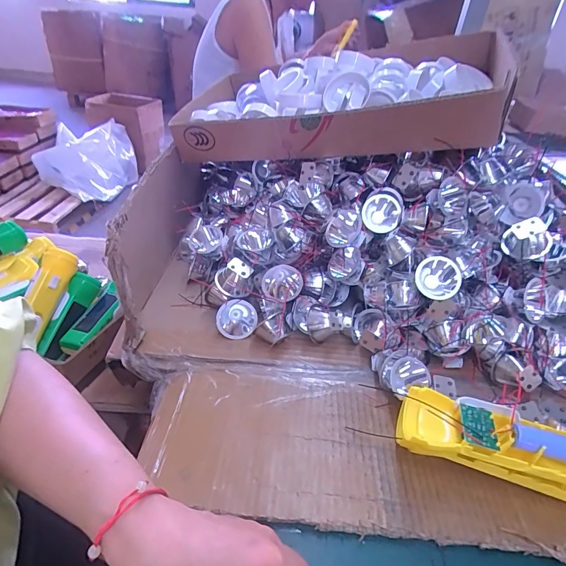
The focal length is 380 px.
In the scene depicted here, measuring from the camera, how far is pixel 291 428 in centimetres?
34.2

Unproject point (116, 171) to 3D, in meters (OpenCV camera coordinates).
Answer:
(-1.082, -0.727, 2.450)

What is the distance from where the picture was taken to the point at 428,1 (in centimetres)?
162.1

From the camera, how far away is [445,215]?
410mm

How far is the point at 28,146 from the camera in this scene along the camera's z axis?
229.6cm

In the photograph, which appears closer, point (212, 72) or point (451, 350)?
point (451, 350)

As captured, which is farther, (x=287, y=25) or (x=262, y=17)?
(x=287, y=25)

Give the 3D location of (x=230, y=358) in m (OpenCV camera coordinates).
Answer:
(-0.056, 0.080, 0.400)

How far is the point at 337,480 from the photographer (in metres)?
0.305

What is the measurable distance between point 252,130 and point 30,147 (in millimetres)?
2435

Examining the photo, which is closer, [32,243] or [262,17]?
[32,243]

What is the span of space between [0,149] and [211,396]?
2.632 metres

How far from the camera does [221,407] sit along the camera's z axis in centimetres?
36.2

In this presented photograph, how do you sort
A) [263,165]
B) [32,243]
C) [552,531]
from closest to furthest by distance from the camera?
1. [552,531]
2. [263,165]
3. [32,243]

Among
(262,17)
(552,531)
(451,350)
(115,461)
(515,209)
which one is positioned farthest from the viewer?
(262,17)

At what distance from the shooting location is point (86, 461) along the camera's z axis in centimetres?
22.0

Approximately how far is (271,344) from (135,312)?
148mm

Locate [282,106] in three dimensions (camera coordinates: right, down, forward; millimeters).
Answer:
(-1, -225, 481)

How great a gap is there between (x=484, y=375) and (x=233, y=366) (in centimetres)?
26.3

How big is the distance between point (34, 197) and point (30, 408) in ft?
7.839

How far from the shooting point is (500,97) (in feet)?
1.155

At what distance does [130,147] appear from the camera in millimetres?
2586

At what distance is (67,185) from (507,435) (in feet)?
8.339
